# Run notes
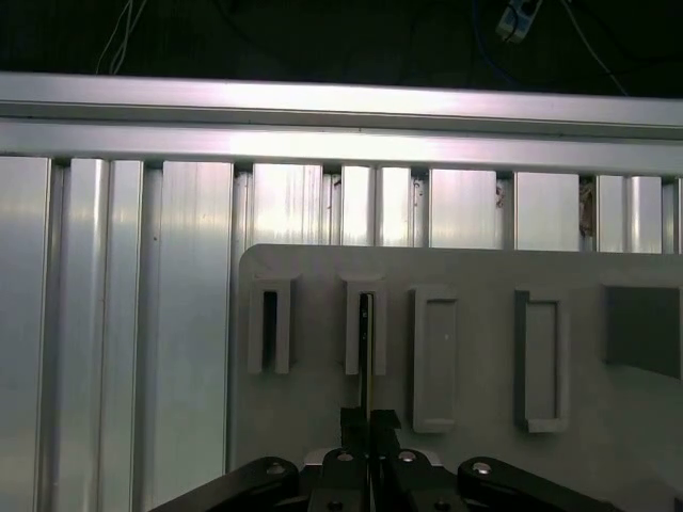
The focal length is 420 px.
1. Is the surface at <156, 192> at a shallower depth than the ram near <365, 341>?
No
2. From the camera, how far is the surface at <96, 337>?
18.3 centimeters
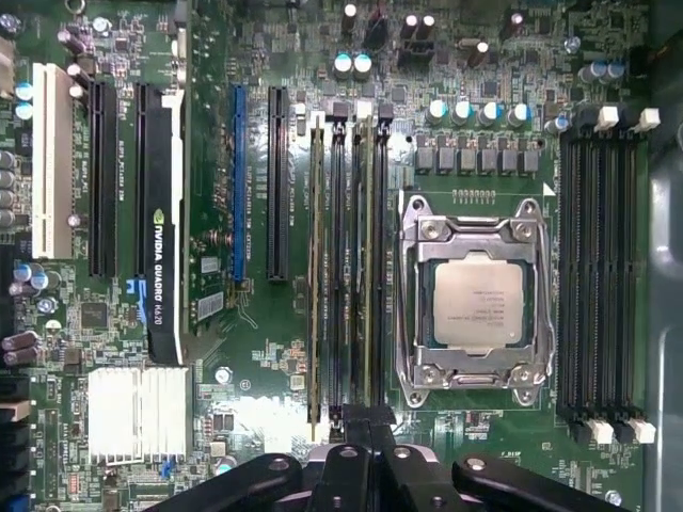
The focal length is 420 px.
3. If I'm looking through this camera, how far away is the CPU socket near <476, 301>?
20.1 centimeters
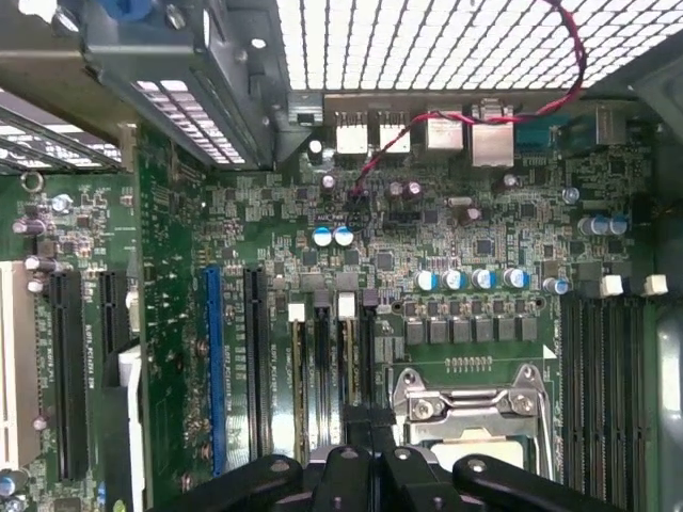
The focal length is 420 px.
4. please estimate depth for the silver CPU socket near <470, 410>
19.0 centimeters
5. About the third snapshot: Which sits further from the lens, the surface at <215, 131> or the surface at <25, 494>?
The surface at <25, 494>
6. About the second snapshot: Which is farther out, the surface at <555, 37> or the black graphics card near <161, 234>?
The surface at <555, 37>
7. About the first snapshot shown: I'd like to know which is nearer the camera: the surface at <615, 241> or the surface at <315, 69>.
The surface at <615, 241>
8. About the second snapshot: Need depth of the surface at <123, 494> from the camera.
20.1 centimeters
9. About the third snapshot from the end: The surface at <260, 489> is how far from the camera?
9.5 centimeters
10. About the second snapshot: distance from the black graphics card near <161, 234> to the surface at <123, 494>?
14.6 centimeters
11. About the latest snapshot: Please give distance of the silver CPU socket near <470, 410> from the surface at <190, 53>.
17.6 centimeters
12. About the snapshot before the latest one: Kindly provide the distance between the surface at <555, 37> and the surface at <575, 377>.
17.0 centimeters
